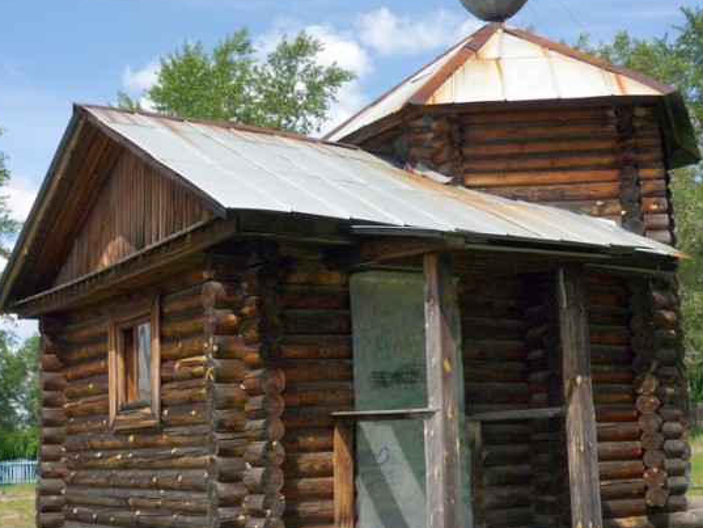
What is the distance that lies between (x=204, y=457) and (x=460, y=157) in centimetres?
499

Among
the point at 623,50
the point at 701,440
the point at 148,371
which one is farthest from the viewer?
the point at 623,50

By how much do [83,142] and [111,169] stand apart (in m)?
0.44

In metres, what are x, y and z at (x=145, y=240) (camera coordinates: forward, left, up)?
(11.08, 2.12, 0.24)

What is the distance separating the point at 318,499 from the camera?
31.8ft

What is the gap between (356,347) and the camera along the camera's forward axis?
10117 millimetres

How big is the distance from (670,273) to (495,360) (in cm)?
215

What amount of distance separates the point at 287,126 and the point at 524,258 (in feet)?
101

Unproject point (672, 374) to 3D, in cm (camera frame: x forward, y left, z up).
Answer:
(1222, -359, -123)

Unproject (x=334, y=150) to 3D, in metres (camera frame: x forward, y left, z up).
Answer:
(12.92, 0.21, 1.37)

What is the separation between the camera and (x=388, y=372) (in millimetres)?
10332

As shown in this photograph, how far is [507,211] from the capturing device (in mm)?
11105

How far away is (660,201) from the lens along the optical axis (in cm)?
1273

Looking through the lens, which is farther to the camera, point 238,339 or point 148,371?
point 148,371

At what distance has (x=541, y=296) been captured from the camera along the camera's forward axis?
1157 cm

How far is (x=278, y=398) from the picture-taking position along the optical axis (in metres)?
9.39

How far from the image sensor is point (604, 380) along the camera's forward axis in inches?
469

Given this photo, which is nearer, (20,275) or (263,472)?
(263,472)

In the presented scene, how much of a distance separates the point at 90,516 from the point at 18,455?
32292 millimetres

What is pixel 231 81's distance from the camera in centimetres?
3879

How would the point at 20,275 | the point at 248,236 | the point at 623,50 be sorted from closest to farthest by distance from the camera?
the point at 248,236, the point at 20,275, the point at 623,50

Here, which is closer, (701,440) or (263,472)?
(263,472)

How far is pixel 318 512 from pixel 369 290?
83.5 inches
